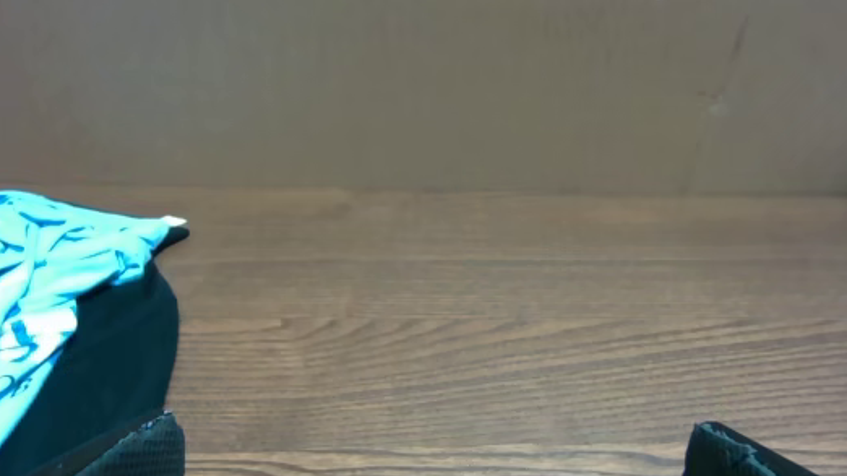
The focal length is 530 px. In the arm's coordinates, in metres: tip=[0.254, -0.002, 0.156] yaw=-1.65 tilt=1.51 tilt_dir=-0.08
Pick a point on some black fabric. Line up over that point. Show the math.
Black fabric: pixel (106, 384)
Going straight down, the gripper lands: below the picture
Gap right in the picture ≈ -0.197 m
Gap up in the picture ≈ 0.174 m
Picture right, in the arm's axes = (cos(yaw), sin(yaw)) = (cos(-1.65), sin(-1.65)) = (-0.079, -0.997)
Picture up, in the arm's axes = (-sin(yaw), cos(yaw)) = (0.997, -0.079)
Move = gap right * picture right + gap up * picture up = -0.197 * (-0.079, -0.997) + 0.174 * (0.997, -0.079) = (0.189, 0.183) m
New position = tip + move = (0.254, -0.002) + (0.189, 0.183) = (0.443, 0.181) m
Distance to move = sqrt(0.189^2 + 0.183^2) = 0.263 m
Already lined up (within 0.02 m)? 0.263 >= 0.02, so no
